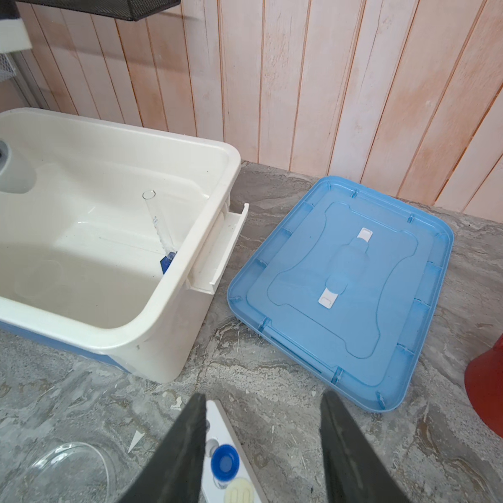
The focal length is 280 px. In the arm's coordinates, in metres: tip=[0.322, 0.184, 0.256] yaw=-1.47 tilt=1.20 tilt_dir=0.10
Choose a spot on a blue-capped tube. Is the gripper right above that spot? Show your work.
Blue-capped tube: at (225, 461)
Where the gripper would land: (260, 478)
Gap right in the picture ≈ -0.020 m
Gap up in the picture ≈ -0.005 m (as if seen from straight overhead; perspective puts the point's pixel above the landing spot)
Picture right, in the arm's axes = (cos(yaw), sin(yaw)) = (cos(-1.47), sin(-1.47)) = (0.101, -0.995)
Picture up, in the arm's axes = (-sin(yaw), cos(yaw)) = (0.995, 0.101)
Move = gap right * picture right + gap up * picture up = -0.020 * (0.101, -0.995) + (-0.005) * (0.995, 0.101) = (-0.007, 0.019) m
Goal = tip + move = (0.322, 0.184) + (-0.007, 0.019) = (0.315, 0.203) m
Distance to move = sqrt((-0.007)^2 + 0.019^2) = 0.02025 m
Lined up (within 0.02 m)? 0.02025 >= 0.02, so no
